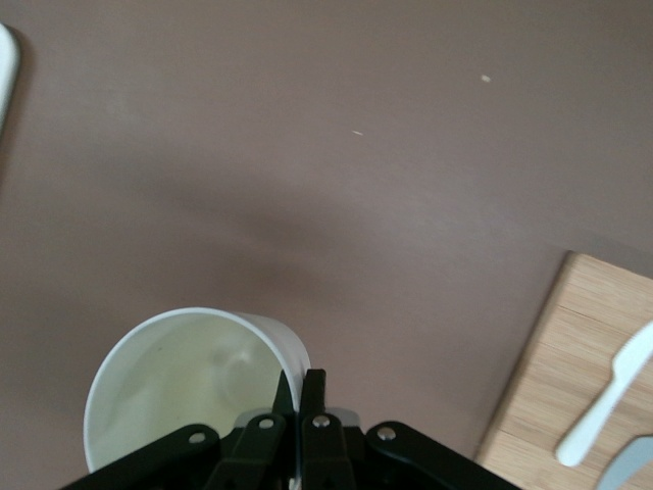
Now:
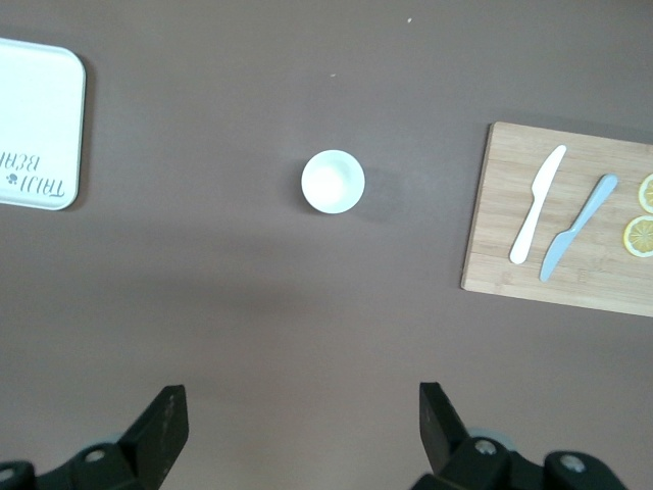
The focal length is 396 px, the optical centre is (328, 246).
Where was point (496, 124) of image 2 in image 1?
[580, 256]
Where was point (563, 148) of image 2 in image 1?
out of view
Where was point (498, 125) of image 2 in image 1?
[583, 259]
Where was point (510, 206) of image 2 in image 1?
[573, 380]
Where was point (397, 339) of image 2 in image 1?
out of view
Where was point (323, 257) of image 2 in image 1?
hidden
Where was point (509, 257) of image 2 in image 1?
[555, 452]
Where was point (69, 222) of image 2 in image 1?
out of view
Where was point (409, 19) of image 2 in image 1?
[485, 78]
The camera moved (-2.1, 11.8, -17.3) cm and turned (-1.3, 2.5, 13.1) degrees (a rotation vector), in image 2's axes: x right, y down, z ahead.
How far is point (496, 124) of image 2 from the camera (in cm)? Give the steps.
Same point in image 1: (580, 256)
Lens distortion: small
Corrected for the turn = (580, 256) rotated by (1.3, -2.5, -13.1) degrees = (552, 193)
Disparity in y = 193 - 124 = 69 px
Pixels from centre = 193 - 246 = -53 px
Depth = (focal length * move down - pixels from centre * move ahead) / disparity = (396 * 11.8 - (-53) * (-17.3)) / 69 = (4672.8 - 916.9) / 69 = 3755.9 / 69 = 54.4 cm
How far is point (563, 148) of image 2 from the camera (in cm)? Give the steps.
Same point in image 1: out of view, so can't triangulate
Depth ≈ 53.8 cm
